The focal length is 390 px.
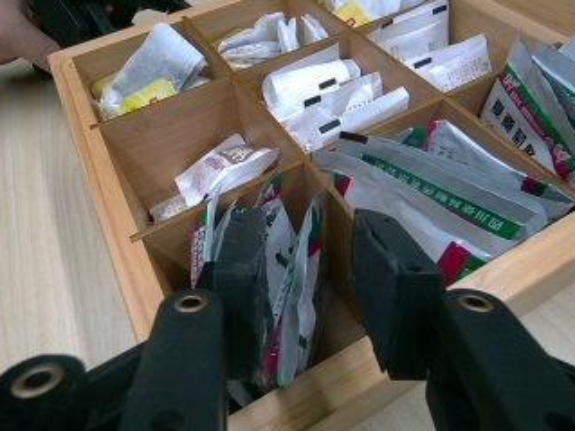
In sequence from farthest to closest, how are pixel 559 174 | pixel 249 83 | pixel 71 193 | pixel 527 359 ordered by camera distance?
pixel 71 193, pixel 249 83, pixel 559 174, pixel 527 359

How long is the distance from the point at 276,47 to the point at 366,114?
96mm

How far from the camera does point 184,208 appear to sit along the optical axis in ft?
0.634

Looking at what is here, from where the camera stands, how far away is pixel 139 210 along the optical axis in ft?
0.605

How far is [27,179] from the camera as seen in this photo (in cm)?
25.9

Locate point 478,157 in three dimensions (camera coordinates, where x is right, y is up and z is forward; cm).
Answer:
(7.3, 2.2, 15.1)

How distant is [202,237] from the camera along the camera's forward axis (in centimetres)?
13.1

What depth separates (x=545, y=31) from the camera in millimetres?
197

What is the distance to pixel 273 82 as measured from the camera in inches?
7.87

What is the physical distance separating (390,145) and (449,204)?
0.031 meters

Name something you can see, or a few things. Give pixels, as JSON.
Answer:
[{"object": "green-and-white foil tea sachets", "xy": [291, 269]}]

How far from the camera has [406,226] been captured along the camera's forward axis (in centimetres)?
14.5

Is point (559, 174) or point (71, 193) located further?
point (71, 193)

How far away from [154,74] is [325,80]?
0.092 m

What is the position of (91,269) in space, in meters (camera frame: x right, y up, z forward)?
(-0.110, -0.030, 0.215)

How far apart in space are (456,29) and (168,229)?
204mm

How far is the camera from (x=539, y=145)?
0.509 feet

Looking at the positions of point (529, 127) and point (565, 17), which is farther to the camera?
point (565, 17)
